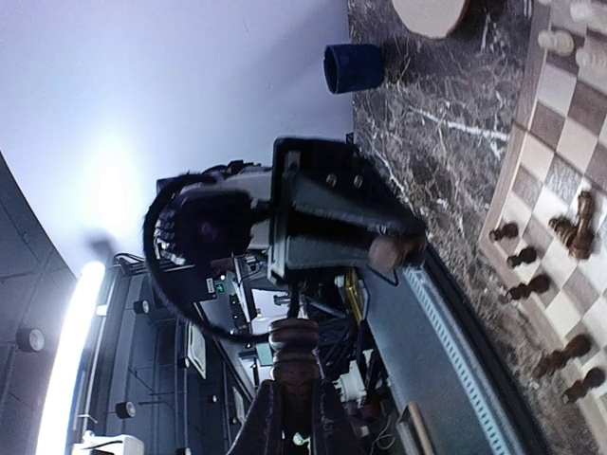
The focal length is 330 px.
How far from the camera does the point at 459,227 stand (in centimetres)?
38.5

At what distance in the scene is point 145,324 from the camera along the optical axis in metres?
4.20

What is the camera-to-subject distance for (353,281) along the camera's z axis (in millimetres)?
1011

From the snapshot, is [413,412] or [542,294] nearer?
[542,294]

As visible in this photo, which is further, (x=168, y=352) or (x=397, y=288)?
(x=168, y=352)

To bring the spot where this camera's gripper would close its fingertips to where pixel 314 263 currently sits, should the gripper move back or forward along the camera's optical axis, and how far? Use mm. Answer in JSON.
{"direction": "forward", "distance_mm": 95}

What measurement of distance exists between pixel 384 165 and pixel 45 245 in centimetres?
321.4

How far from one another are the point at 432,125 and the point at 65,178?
85.5 cm

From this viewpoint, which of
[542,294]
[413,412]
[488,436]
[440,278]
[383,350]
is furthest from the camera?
[383,350]

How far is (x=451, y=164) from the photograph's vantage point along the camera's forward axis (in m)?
0.37

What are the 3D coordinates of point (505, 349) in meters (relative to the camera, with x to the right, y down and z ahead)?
(0.249, 0.143, 0.311)

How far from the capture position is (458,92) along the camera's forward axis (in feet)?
1.05

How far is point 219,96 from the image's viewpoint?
26.94 inches

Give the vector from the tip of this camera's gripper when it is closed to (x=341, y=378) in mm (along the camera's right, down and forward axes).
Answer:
(175, 506, 1018)

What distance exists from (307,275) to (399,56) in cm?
39.2

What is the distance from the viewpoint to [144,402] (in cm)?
353.0

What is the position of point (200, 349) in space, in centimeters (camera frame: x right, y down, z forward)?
(-167.4, 215.3, 536.2)

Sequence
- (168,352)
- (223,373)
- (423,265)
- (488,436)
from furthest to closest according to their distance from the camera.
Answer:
(223,373) > (168,352) > (423,265) > (488,436)

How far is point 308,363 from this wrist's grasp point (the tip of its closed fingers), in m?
0.01

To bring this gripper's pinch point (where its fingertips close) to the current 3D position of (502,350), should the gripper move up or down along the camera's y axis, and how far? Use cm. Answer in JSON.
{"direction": "down", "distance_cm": 9.4}

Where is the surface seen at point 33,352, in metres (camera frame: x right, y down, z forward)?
(-1.892, 0.898, 1.712)

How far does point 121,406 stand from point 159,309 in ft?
6.56

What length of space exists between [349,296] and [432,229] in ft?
2.14

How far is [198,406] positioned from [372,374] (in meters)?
4.75

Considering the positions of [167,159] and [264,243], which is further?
[167,159]

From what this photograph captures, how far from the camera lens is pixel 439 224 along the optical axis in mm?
436

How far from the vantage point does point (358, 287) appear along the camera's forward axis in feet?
3.18
